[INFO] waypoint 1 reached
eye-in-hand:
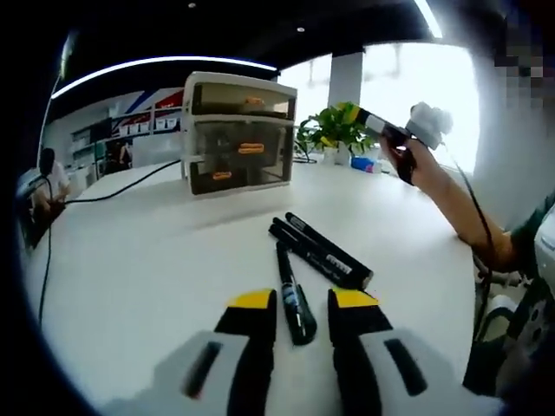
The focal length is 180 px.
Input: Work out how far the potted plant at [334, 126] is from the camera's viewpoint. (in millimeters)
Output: 850 millimetres
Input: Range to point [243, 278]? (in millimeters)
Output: 138 millimetres
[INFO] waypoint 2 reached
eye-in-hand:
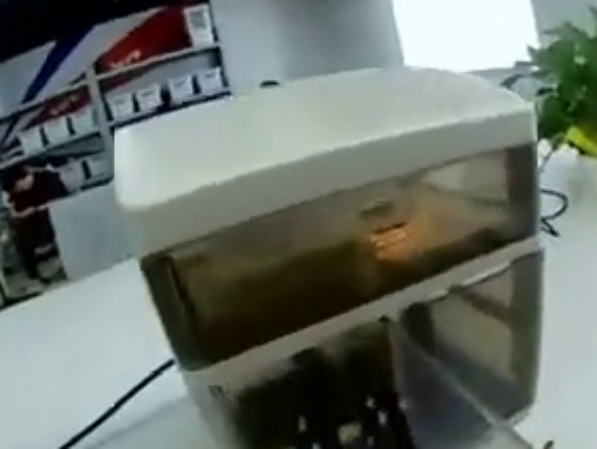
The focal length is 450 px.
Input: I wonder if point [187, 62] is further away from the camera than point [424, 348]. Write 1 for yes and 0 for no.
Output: 1
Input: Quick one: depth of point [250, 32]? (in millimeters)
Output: 4994 millimetres
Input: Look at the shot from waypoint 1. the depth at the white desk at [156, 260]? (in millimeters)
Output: 136 millimetres
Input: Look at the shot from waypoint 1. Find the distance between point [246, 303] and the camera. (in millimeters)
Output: 92 millimetres
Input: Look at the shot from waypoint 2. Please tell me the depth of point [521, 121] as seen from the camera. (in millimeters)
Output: 231 millimetres
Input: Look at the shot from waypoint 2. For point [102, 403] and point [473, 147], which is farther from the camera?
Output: Point [102, 403]
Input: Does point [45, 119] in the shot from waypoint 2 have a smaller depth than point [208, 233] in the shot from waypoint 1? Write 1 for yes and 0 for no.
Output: 0
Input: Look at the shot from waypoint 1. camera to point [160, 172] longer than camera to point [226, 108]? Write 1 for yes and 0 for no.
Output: 1
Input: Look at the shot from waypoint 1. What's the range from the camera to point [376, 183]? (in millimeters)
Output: 587 millimetres
